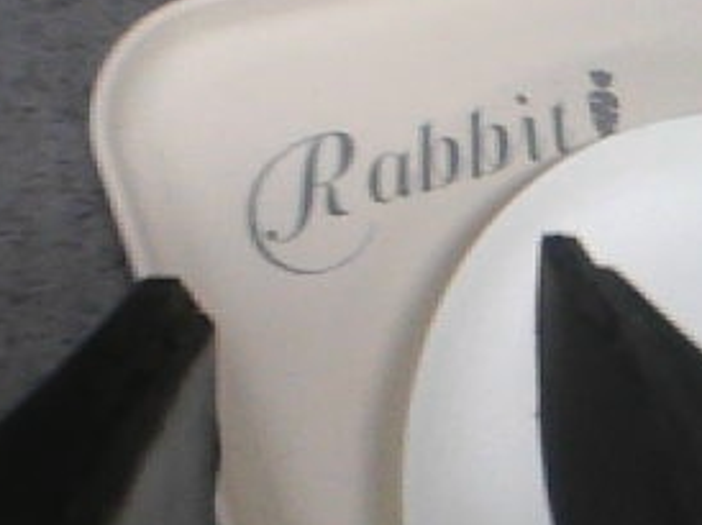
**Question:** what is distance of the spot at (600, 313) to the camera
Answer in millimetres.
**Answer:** Depth: 115 millimetres.

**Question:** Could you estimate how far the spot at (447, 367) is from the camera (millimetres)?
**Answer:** That's 266 millimetres.

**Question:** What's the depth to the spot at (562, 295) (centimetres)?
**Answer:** Roughly 12.8 centimetres from the viewpoint.

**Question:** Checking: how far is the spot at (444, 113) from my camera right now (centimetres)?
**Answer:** 30.0 centimetres.

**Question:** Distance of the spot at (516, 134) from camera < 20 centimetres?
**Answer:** no

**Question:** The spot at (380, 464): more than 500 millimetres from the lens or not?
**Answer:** no

